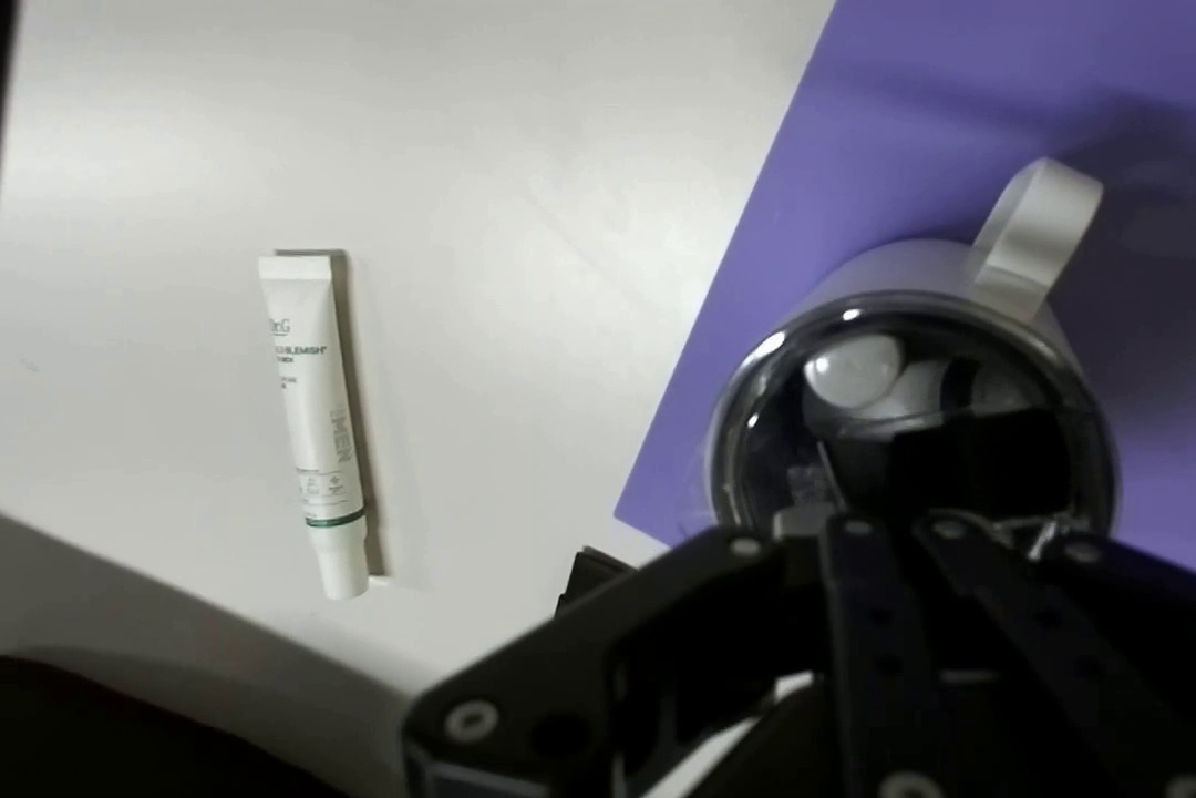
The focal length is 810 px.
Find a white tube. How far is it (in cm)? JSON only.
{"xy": [297, 275], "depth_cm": 31.5}
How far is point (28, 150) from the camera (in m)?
0.344
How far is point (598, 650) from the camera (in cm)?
9.7
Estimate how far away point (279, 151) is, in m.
0.309
